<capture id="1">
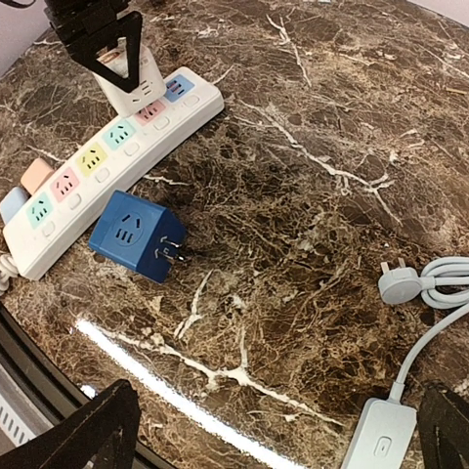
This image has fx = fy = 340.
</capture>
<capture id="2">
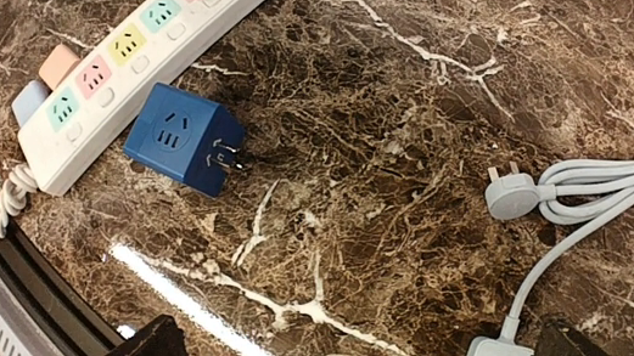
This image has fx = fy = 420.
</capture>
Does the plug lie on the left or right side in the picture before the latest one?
left
